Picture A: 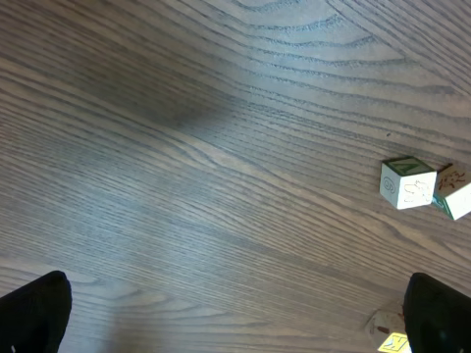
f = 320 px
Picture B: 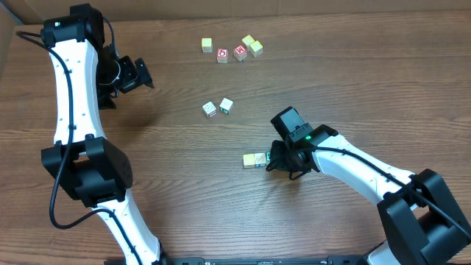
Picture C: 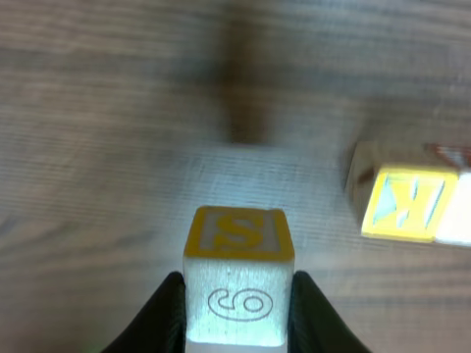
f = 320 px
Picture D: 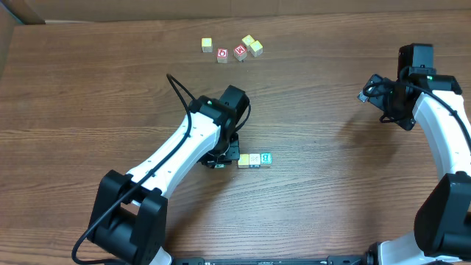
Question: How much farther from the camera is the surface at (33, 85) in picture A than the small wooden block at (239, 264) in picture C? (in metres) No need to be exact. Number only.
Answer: 0.13

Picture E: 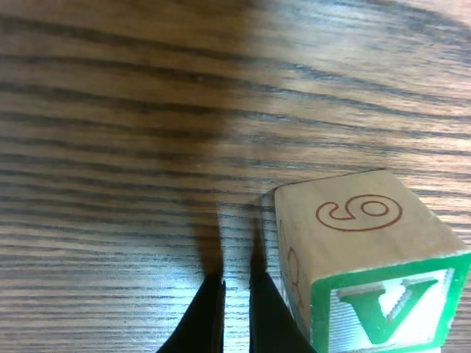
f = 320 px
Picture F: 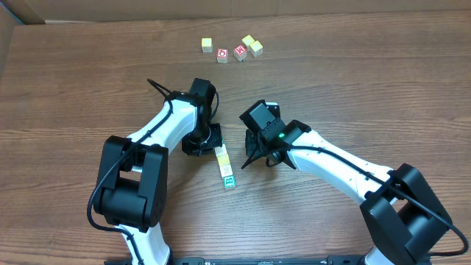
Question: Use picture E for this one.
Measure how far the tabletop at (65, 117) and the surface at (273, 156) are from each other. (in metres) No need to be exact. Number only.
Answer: 0.05

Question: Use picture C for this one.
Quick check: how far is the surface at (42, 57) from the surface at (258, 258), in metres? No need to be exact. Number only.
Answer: 0.13

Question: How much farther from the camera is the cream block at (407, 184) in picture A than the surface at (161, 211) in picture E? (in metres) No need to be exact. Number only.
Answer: 0.17

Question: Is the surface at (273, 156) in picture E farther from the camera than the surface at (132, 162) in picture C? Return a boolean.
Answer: False

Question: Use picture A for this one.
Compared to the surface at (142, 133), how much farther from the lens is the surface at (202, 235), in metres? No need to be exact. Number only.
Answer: 0.05

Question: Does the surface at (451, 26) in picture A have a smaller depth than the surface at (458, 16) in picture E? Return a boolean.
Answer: False

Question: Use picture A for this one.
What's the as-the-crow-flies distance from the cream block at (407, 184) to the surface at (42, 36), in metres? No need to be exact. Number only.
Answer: 0.28

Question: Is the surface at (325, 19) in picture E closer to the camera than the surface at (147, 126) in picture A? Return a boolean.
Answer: True

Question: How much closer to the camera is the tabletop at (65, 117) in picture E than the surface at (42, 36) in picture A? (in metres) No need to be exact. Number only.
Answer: 0.13

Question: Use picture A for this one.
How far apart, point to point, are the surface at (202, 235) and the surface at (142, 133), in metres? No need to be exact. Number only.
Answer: 0.10

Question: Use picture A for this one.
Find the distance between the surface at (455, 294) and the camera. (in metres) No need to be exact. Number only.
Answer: 0.08

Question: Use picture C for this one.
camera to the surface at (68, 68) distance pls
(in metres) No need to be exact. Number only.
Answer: 0.14

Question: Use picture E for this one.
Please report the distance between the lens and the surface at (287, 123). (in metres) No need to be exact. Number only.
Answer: 0.07

